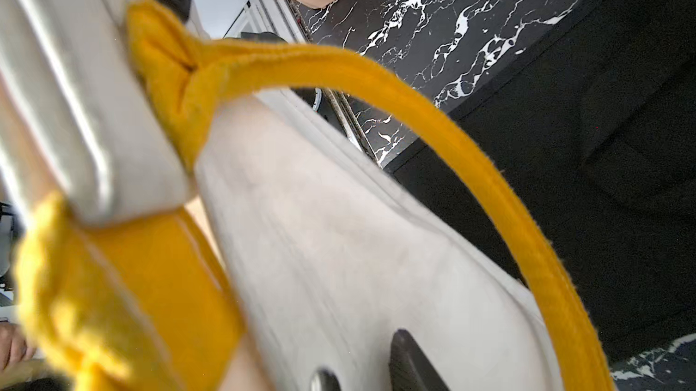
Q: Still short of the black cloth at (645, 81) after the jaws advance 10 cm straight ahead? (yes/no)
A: yes
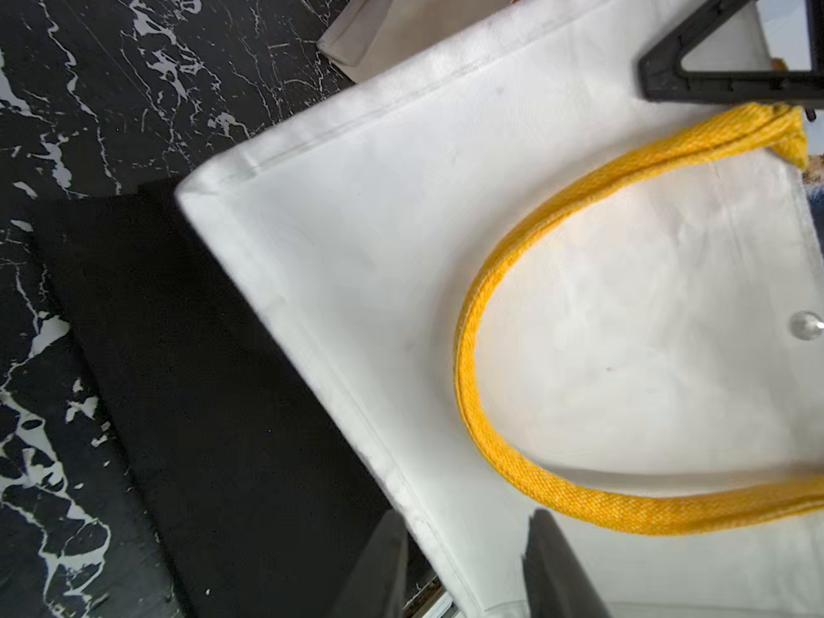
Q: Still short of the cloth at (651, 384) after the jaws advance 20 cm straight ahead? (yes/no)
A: no
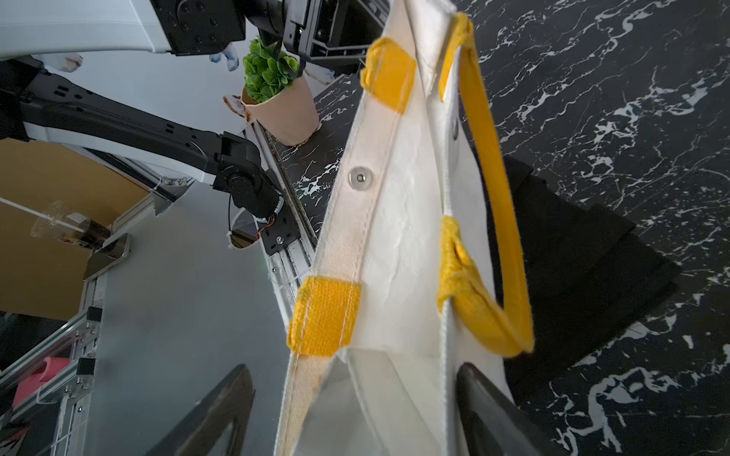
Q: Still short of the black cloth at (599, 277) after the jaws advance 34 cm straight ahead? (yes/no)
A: no
